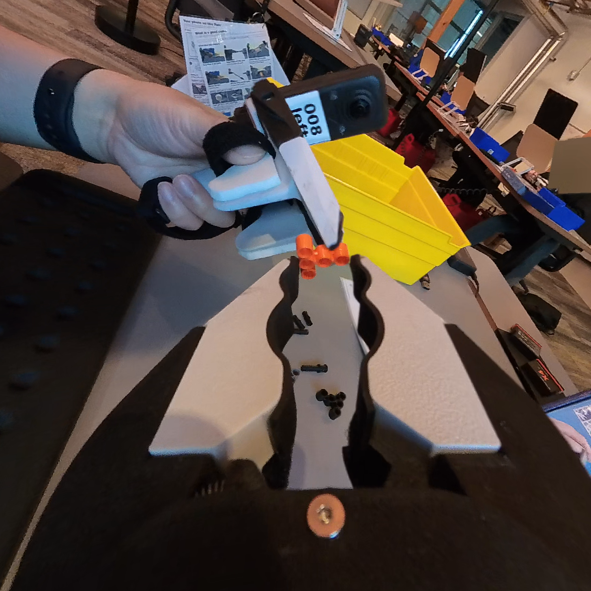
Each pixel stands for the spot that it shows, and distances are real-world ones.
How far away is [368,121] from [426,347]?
225 millimetres

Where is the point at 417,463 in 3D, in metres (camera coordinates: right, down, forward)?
(0.023, 0.031, 0.059)

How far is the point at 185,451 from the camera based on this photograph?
6.7 cm

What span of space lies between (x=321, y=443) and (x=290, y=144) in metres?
0.207

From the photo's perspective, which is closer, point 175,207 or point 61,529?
point 61,529

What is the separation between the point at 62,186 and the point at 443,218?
431 millimetres

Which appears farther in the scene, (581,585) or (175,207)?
(175,207)

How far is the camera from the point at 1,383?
174 mm

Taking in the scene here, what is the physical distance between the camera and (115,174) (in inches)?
13.28

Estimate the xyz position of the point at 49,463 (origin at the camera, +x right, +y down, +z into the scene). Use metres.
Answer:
(-0.113, 0.079, 0.170)

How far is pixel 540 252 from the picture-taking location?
2.130 metres

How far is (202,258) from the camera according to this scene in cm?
31.6

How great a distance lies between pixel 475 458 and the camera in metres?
0.059

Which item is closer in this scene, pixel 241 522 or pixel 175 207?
pixel 241 522

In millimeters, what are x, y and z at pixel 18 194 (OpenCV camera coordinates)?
(-188, -71, 249)

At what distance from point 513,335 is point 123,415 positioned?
598mm

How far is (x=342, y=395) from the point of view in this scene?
27.6cm

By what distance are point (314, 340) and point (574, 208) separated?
318.7 cm

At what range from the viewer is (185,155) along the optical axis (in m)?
0.219

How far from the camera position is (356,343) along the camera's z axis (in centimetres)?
33.7

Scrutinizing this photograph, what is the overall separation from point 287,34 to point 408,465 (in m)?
1.651
